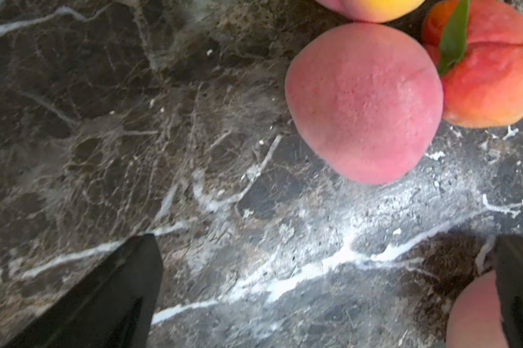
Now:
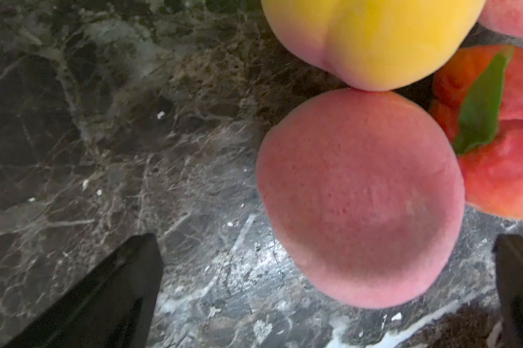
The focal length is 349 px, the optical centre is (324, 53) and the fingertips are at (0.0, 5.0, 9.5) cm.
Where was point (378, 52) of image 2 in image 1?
out of view
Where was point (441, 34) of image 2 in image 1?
out of view
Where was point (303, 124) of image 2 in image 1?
[321, 42]
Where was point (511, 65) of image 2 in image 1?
[476, 1]
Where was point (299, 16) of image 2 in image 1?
out of view
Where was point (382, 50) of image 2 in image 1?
out of view
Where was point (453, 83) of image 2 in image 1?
[436, 25]
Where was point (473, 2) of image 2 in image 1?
out of view
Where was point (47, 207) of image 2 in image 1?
[123, 119]
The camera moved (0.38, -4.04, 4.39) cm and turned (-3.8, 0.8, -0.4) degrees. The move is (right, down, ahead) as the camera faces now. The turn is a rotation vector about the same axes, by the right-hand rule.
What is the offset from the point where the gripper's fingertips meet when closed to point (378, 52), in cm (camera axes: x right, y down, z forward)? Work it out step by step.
Match in image 1: out of view, so can't triangulate
Estimated depth ≈ 10.9 cm
Right of the camera = (x - centre x) * depth / focal length = (378 - 324) * 10.9 / 349 = 1.7 cm
Down from the camera = (y - centre y) * depth / focal length = (52 - 53) * 10.9 / 349 = 0.0 cm
From the fingertips = (right, down, depth) - fingertips = (1.7, 0.0, 10.9) - (0.0, 5.0, 9.5) = (1.7, -5.0, 1.4) cm
Between the fingers? no
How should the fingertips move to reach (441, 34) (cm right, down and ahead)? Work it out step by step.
Match in image 1: out of view, so can't triangulate
Estimated depth ≈ 10.8 cm
Right of the camera = (x - centre x) * depth / focal length = (441 - 324) * 10.8 / 349 = 3.6 cm
Down from the camera = (y - centre y) * depth / focal length = (34 - 53) * 10.8 / 349 = -0.6 cm
From the fingertips = (right, down, depth) - fingertips = (3.6, -0.6, 10.8) - (0.0, 5.0, 9.5) = (3.6, -5.6, 1.3) cm
Between the fingers? no
